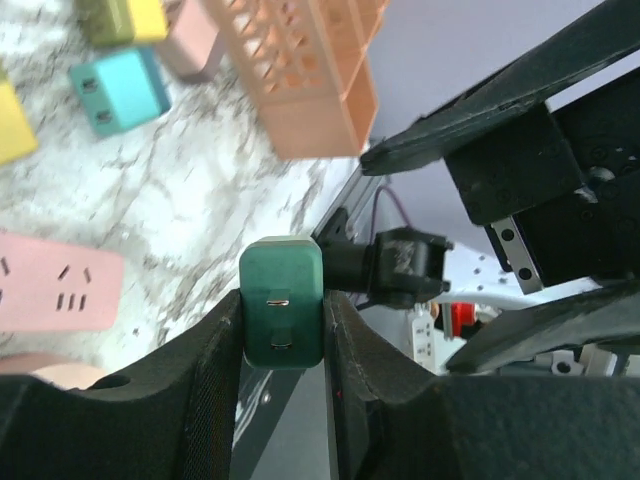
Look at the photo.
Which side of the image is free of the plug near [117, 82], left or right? right
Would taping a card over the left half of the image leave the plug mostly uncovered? no
